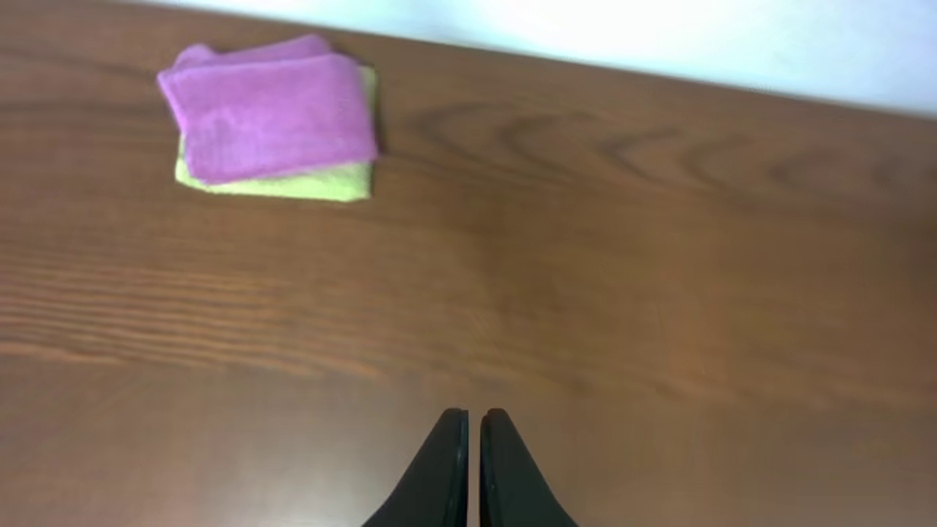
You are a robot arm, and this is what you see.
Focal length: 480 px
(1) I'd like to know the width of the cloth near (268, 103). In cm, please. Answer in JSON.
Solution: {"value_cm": 11}
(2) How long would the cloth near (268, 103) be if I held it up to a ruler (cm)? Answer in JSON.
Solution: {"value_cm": 16}
